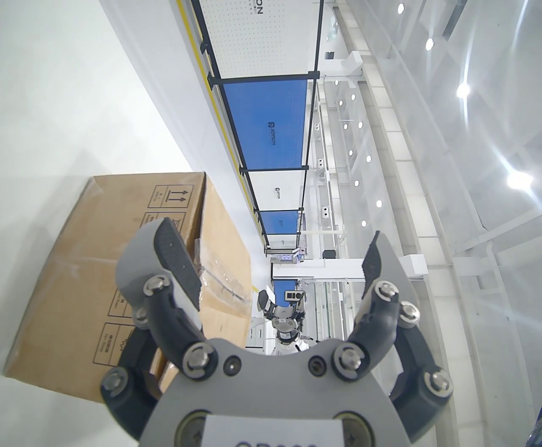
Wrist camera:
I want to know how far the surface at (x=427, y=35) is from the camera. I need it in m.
4.42 m.

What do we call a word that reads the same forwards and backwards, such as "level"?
A word that reads the same in both directions is called a palindrome.

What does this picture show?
A two-fingered gripper is in front of a taped cardboard box in a bright indoor hall, with blue and white panels and ceiling lights in the background.

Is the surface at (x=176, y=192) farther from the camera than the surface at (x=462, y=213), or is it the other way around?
The surface at (x=462, y=213).

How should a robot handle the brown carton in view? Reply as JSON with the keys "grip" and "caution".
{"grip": "support it from opposite sides or from underneath", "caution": "keep it upright as its arrow markings show, and avoid crushing the cardboard"}

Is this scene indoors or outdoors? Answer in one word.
Indoors

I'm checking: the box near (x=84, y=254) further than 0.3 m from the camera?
No.

